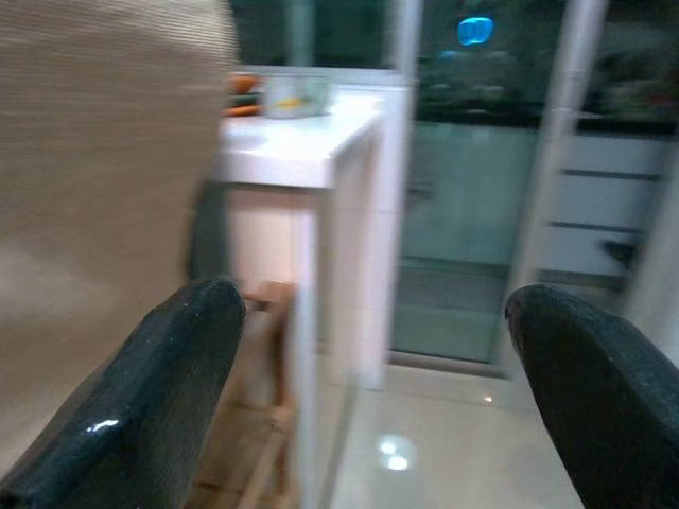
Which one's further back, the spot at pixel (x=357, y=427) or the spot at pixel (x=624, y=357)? spot at pixel (x=357, y=427)
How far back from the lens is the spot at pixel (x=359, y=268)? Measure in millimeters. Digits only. 934
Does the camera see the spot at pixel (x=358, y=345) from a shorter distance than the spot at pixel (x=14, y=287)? Nope
